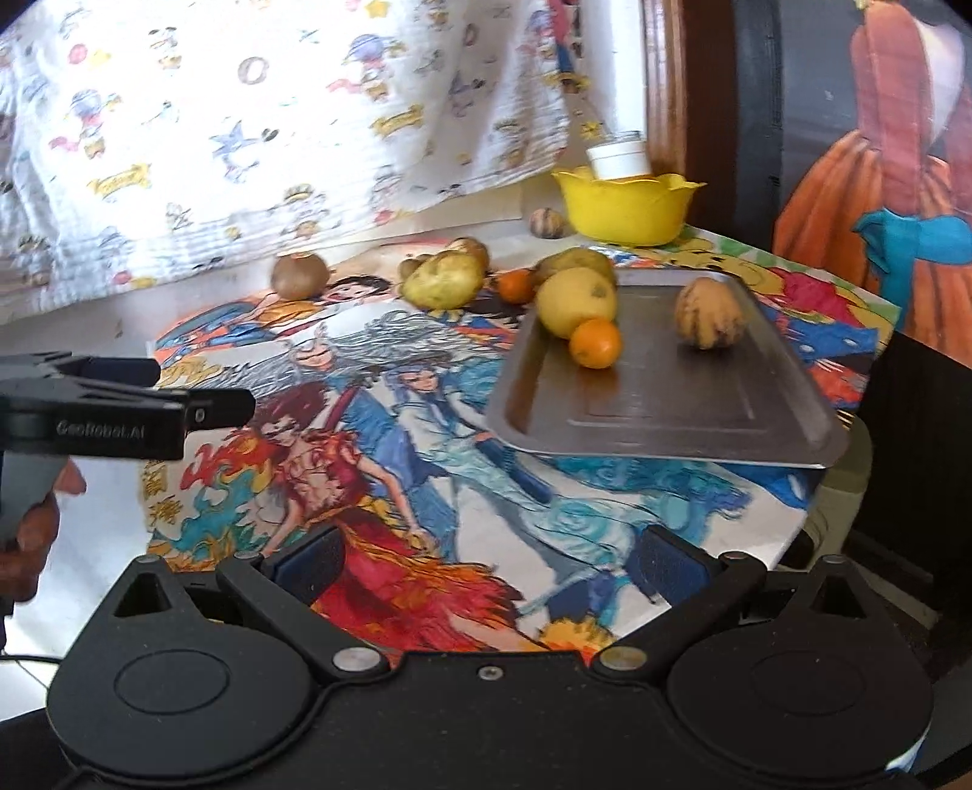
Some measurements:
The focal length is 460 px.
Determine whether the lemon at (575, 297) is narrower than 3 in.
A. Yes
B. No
A

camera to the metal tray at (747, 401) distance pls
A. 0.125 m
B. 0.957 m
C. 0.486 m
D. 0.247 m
D

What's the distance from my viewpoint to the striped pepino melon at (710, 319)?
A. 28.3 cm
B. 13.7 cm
A

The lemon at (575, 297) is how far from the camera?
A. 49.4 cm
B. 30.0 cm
B

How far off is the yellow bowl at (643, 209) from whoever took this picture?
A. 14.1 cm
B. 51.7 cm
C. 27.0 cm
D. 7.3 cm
B

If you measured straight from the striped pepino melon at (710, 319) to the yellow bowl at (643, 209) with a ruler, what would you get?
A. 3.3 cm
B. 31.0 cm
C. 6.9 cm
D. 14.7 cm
B

